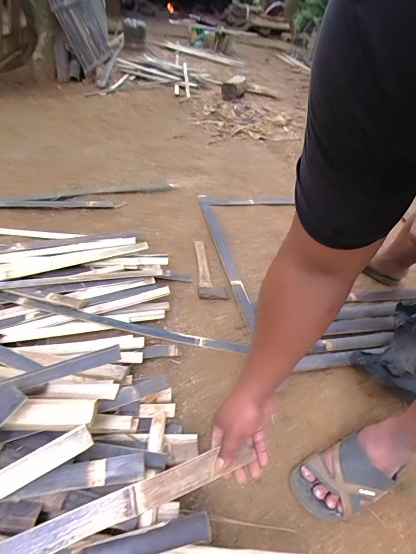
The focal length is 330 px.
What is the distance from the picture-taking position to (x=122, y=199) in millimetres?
1285

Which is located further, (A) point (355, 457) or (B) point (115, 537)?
(A) point (355, 457)

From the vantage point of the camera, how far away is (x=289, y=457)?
0.672m

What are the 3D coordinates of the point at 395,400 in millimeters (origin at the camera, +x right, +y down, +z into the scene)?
(444, 292, 777)

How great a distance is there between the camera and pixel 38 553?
41.4cm

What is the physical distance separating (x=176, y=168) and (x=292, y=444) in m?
1.264

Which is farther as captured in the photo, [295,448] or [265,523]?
[295,448]

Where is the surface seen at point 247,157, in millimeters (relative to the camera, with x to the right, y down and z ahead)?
(204, -612, 1679)

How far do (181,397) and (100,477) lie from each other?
277mm

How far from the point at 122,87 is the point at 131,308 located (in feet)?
7.497

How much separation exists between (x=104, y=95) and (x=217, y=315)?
6.940ft

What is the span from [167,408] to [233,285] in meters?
0.433

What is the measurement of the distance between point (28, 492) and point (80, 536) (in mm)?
93

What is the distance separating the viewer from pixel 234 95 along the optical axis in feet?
7.364

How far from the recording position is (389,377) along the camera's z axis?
2.432ft

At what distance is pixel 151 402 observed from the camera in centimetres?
66.4

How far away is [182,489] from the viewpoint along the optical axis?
469 millimetres

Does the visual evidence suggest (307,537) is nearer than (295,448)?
Yes

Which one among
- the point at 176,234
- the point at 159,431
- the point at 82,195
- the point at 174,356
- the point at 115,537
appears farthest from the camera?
the point at 82,195

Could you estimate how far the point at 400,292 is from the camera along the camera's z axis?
40.26 inches

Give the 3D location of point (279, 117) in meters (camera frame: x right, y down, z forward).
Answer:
(0.441, -0.987, 2.035)

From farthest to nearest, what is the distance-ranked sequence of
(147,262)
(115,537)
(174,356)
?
(147,262) → (174,356) → (115,537)

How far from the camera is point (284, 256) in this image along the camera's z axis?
37.7cm
